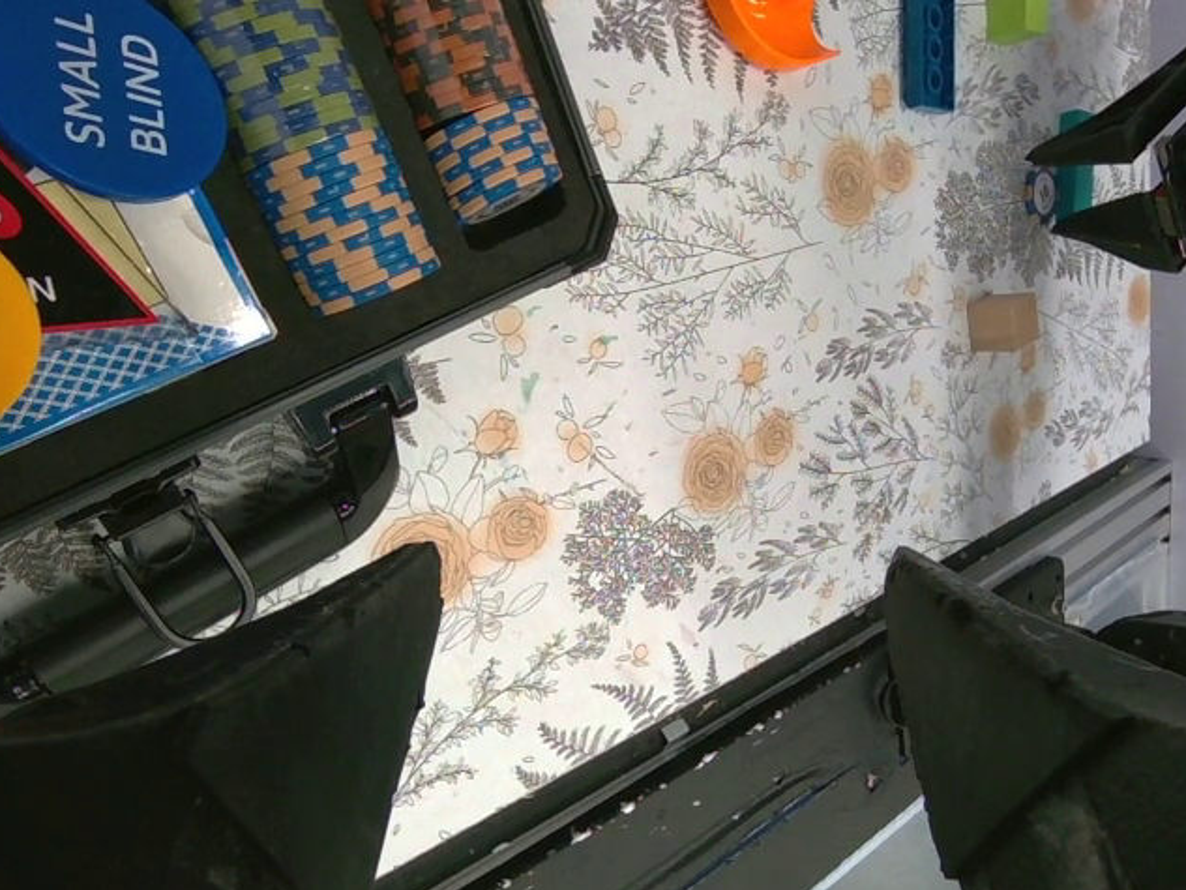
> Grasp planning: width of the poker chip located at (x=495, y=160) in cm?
3.4 centimetres
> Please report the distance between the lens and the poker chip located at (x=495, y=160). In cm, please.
23.3 centimetres
